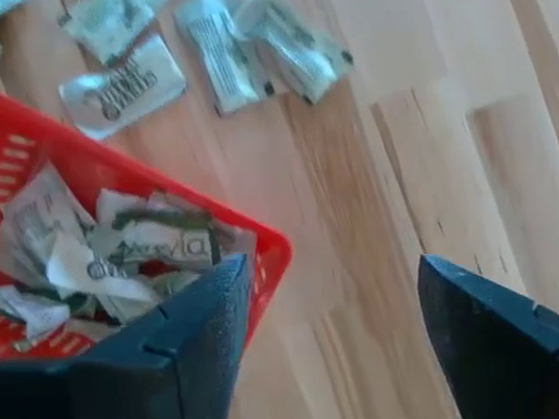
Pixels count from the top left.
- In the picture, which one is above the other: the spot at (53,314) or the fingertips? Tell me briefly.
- The fingertips appear above the spot at (53,314) in the picture.
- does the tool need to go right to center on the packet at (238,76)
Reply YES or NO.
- NO.
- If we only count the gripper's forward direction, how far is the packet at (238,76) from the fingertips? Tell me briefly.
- Around 12.5 cm to go.
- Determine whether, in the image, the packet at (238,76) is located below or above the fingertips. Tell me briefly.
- The packet at (238,76) appears above the fingertips in the image.
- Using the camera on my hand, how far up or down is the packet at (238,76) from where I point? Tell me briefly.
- 4.0 cm up relative to the gripper axis.
